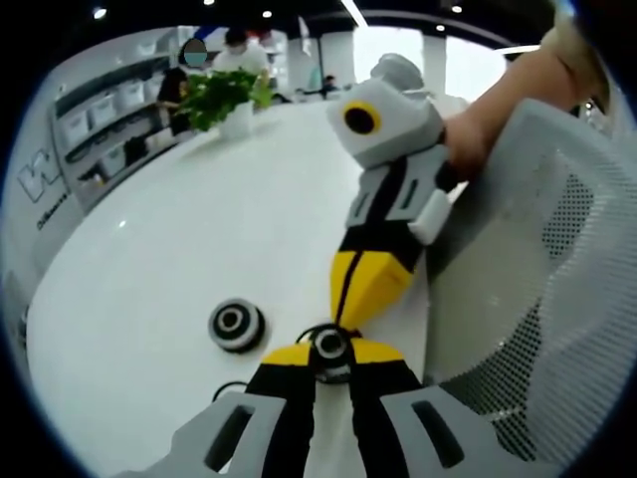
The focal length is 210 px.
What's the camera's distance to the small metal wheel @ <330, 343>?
approximately 126 millimetres

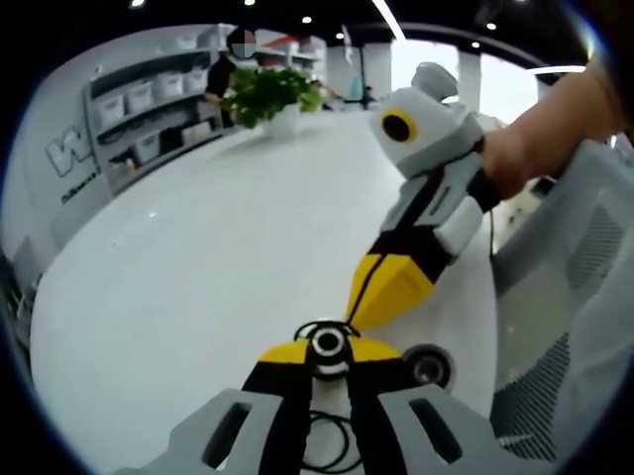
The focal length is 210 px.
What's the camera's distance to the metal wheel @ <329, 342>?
approximately 117 millimetres

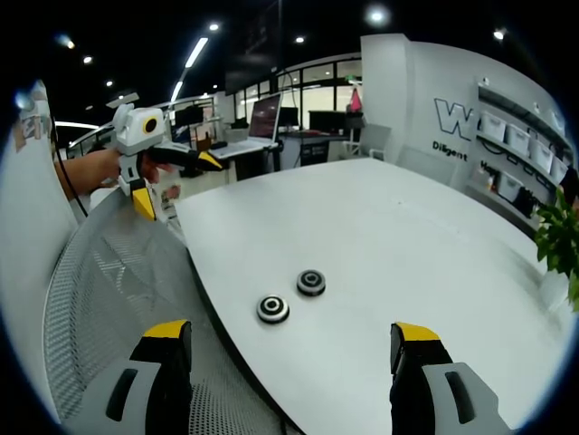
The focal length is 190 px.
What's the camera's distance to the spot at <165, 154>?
approximately 241 millimetres

